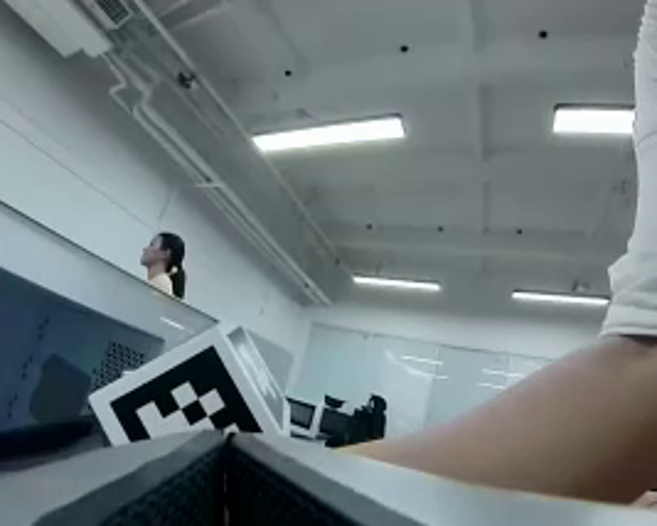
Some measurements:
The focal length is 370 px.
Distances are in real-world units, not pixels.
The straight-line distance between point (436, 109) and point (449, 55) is 0.6 metres.
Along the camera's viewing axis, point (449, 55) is 2.8 metres out.
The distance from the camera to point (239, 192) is 4.2 metres.
